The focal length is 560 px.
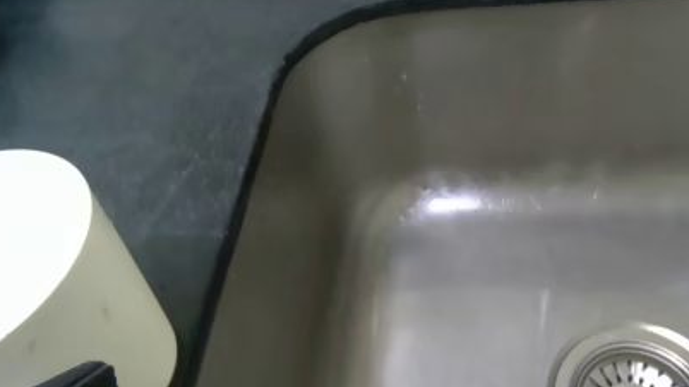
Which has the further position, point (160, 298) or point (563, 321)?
point (563, 321)

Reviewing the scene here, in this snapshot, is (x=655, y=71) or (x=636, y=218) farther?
(x=636, y=218)

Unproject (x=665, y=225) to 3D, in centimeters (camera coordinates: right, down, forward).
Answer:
(25.5, 2.5, 42.5)

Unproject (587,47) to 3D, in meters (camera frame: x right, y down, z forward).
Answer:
(0.162, -0.098, 0.365)

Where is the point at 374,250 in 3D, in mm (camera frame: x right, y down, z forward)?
(25, 46, 452)

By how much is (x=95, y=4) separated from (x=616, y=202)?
1.384ft

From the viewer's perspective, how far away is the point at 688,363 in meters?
0.360

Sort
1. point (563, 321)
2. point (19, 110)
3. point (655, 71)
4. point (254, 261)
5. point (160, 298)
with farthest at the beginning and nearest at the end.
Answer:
point (563, 321) > point (655, 71) > point (19, 110) > point (254, 261) > point (160, 298)

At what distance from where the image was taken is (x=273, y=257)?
30.5 cm

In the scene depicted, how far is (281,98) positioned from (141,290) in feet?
0.529

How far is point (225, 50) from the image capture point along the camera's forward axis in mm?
350

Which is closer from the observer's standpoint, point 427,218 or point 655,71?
point 655,71

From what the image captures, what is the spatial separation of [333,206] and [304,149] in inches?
2.75

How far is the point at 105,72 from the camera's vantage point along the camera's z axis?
35.5 cm

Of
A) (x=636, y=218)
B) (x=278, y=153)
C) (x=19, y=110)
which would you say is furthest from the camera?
(x=636, y=218)

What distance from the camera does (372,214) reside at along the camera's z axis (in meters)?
0.460

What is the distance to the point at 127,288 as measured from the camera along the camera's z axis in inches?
7.11

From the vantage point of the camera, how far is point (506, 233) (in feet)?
1.469

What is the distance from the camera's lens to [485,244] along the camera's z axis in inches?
17.54

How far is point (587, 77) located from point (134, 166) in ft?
0.974

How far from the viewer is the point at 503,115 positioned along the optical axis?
41.3 cm

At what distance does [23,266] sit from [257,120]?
16.6 centimetres

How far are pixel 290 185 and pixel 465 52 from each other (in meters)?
0.152
